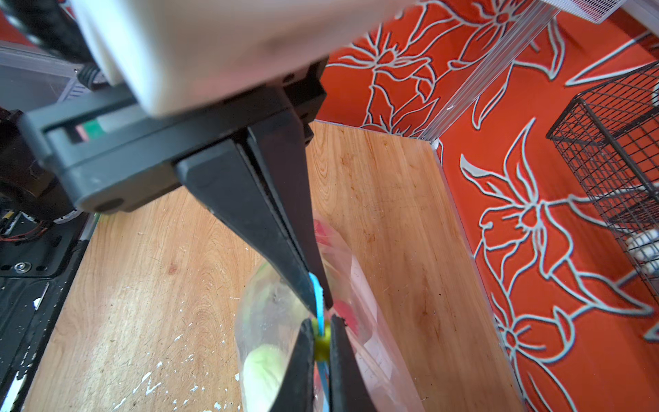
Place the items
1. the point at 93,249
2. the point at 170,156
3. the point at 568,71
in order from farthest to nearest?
the point at 568,71 → the point at 93,249 → the point at 170,156

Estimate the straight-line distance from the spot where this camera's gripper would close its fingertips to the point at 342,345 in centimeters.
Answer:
2.1

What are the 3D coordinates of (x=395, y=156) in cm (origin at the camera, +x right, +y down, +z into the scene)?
(19.7, -10.6, 61.4)

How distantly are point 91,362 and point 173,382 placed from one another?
0.099 m

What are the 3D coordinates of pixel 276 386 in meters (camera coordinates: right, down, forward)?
(-0.032, 0.124, 0.162)

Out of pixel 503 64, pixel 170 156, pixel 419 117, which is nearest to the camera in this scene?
pixel 170 156

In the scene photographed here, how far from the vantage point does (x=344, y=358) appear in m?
0.071

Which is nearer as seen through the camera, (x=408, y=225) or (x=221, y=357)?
(x=221, y=357)

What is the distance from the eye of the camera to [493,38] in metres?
0.504

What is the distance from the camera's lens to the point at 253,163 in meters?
0.088

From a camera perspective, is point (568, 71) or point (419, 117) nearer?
point (568, 71)

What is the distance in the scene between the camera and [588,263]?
36.9 centimetres

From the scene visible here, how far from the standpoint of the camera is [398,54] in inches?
20.43

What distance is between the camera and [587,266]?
37.0 centimetres

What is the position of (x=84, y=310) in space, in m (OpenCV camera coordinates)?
(-0.313, 0.138, 0.305)

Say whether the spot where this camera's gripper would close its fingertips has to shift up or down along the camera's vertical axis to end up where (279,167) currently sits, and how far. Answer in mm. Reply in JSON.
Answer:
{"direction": "up", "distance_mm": 61}

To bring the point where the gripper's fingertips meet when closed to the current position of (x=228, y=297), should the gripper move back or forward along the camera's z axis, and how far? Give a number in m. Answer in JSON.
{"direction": "forward", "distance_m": 0.264}

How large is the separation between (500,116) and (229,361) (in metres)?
0.693

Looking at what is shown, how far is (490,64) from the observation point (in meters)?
0.534

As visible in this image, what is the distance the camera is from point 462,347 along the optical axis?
42.5 cm

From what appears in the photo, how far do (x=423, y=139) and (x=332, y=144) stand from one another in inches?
12.90

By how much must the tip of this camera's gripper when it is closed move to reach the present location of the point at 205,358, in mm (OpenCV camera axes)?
(-158, 155, 223)

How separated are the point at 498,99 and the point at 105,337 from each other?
32.42 inches

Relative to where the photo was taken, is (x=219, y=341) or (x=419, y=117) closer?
(x=219, y=341)

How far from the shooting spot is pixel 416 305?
1.438 feet

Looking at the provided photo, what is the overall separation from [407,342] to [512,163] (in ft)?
1.341

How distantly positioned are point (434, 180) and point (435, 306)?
11.86 inches
